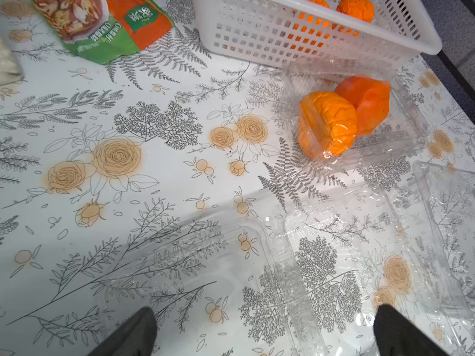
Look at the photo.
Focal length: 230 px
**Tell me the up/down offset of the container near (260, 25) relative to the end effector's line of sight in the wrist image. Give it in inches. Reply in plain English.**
About 5.0 in up.

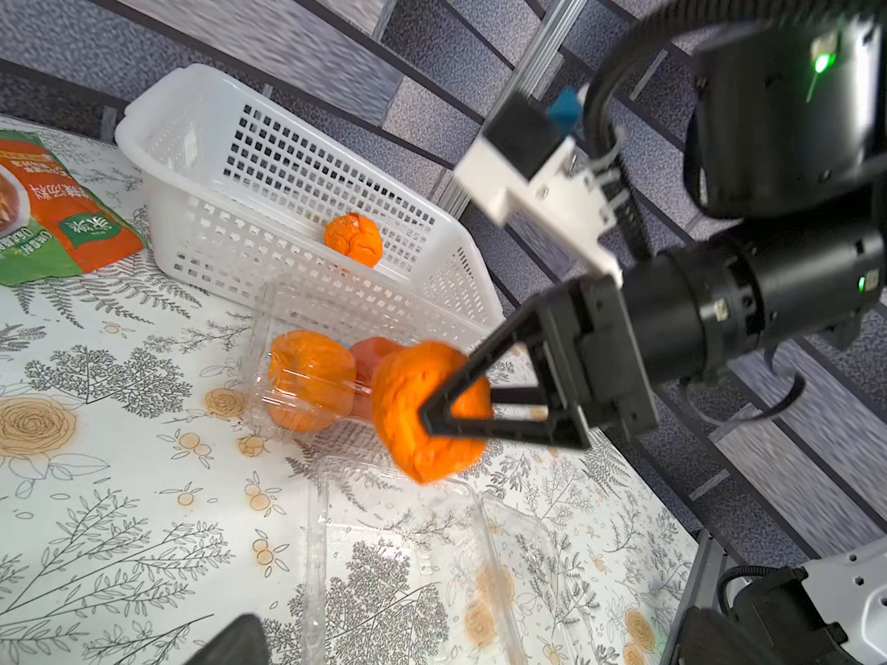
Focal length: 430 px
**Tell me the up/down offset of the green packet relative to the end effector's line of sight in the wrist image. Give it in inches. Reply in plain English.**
About 1.9 in up.

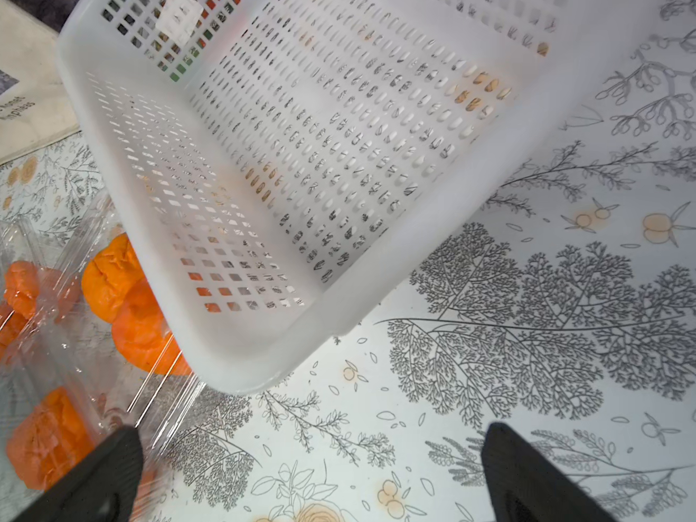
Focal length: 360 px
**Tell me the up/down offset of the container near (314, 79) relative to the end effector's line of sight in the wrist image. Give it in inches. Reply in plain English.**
About 2.7 in up.

